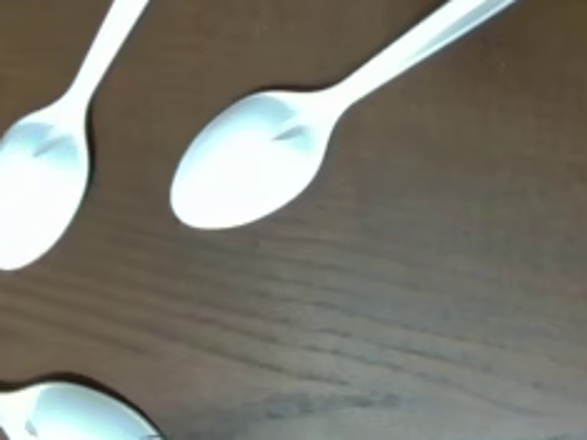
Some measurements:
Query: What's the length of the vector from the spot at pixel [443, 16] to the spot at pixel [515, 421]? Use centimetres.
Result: 13.6
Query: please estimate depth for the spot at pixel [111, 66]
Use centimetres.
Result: 28.5
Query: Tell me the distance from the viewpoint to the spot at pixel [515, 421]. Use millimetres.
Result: 268
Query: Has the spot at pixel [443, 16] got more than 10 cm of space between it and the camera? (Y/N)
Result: Y
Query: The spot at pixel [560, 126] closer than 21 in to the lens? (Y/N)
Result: Y
